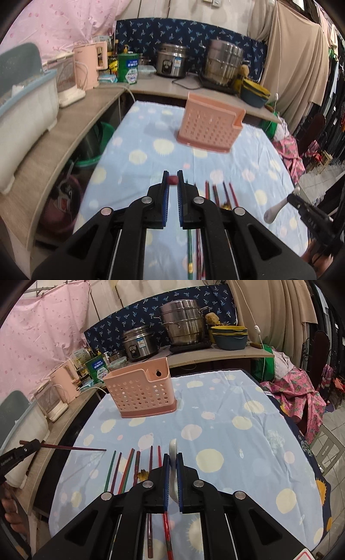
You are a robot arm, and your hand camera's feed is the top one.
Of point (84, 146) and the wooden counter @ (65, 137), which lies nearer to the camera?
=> The wooden counter @ (65, 137), by the look of it.
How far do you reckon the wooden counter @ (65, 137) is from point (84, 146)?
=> Roughly 263 millimeters in a straight line.
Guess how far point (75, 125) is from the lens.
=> It's roughly 333 millimeters from the lens.
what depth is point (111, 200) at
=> Close to 241 millimeters.
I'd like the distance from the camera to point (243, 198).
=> Depth: 290 millimeters.
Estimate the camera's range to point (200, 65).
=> 1089 millimeters from the camera.
